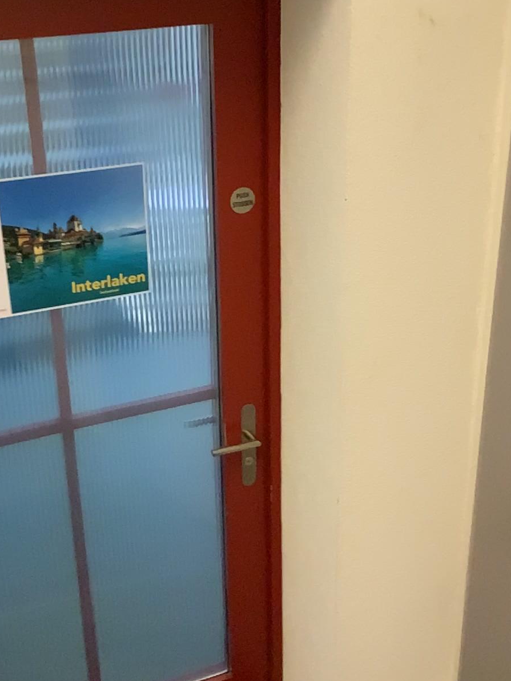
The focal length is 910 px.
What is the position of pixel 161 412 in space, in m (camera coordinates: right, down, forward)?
(-0.23, 0.17, 2.19)

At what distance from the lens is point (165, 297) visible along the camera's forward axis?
2063 millimetres

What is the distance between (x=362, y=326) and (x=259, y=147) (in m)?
0.45

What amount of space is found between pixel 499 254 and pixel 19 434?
1110mm

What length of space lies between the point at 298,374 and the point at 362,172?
471 mm

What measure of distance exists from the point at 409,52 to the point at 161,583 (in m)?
1.46

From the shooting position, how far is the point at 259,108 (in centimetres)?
194

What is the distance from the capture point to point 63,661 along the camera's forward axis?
2400mm

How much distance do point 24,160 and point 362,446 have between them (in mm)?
938

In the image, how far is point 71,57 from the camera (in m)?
1.73

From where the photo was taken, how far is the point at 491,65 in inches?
68.2

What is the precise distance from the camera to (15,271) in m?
1.88

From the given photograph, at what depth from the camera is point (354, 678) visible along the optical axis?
228cm

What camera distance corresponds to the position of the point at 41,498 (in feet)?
7.08

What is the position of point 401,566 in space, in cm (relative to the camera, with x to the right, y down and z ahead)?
(34, 53, 220)

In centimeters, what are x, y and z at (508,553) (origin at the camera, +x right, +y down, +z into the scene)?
(56, 47, 209)

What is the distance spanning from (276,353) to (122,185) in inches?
21.8

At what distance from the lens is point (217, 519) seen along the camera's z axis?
2.38 metres
